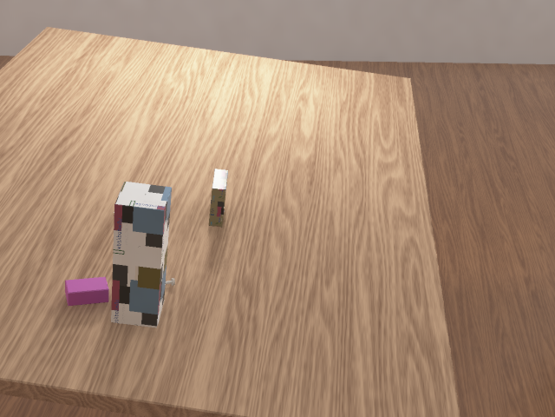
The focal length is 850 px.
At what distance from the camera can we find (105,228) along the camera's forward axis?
1.54 m

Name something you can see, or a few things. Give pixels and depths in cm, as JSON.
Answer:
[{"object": "box", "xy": [218, 197], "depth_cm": 155.8}, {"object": "block", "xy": [87, 291], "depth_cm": 132.2}]

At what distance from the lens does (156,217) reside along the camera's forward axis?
120.8 cm

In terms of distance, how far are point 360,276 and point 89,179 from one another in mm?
580

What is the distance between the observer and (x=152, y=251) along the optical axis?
1236mm

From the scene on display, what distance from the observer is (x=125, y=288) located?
4.168 feet

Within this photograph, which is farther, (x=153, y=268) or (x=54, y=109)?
(x=54, y=109)

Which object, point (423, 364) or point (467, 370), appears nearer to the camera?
point (423, 364)

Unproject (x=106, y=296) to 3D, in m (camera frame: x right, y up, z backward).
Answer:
(-0.271, -0.139, -1.338)

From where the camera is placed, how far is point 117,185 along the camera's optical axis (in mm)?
1679

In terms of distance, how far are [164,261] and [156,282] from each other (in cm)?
4.1

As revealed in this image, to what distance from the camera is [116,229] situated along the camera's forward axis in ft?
4.00

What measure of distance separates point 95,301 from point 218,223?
32.6 cm

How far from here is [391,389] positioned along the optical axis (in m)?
1.25

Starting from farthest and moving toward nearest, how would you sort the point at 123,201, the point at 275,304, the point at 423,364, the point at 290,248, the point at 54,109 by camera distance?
the point at 54,109, the point at 290,248, the point at 275,304, the point at 423,364, the point at 123,201

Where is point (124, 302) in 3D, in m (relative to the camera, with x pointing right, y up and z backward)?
(-0.232, -0.142, -1.283)

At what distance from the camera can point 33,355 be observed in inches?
47.84

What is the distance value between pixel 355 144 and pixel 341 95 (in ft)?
0.97
